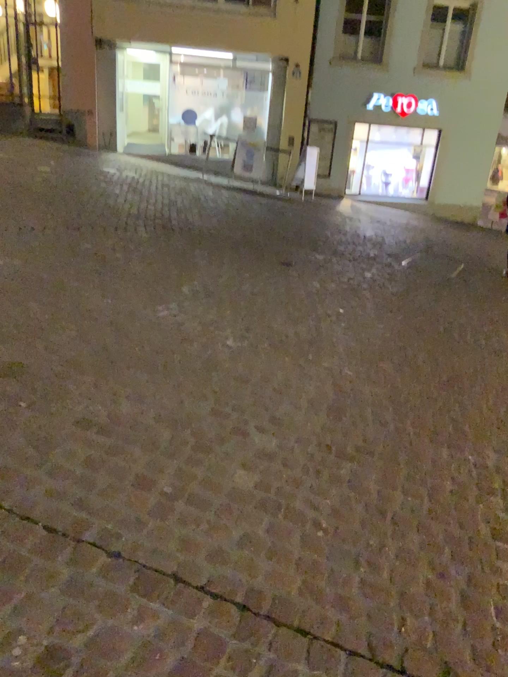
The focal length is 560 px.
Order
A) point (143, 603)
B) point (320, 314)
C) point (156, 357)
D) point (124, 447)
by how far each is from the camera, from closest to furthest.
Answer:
point (143, 603) → point (124, 447) → point (156, 357) → point (320, 314)

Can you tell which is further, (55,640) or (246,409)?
(246,409)

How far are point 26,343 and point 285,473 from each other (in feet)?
5.36

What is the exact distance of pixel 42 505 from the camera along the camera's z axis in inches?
73.1

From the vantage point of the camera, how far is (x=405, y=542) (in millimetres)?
1975

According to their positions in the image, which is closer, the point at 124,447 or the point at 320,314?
the point at 124,447

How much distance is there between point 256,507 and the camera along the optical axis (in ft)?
6.63

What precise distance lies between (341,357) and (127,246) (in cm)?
223

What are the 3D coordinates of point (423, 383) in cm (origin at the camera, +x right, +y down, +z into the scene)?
(103, 32, 338)

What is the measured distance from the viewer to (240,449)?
7.77ft

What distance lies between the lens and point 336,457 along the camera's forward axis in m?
2.43

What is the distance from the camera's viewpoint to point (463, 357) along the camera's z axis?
3.93m

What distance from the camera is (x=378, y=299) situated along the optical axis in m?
4.94

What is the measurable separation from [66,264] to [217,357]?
164cm

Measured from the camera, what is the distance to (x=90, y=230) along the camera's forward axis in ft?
16.1

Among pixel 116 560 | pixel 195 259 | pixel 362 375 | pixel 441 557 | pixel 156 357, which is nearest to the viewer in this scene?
pixel 116 560

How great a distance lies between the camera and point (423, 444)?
2672mm

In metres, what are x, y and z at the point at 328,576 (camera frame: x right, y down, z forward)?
(0.23, 0.77, 1.75)

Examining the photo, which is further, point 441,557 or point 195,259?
point 195,259

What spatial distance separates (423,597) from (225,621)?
64cm

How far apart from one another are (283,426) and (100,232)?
119 inches

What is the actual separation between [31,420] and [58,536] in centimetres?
72

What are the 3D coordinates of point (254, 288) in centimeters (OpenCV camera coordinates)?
(1, -35, 460)
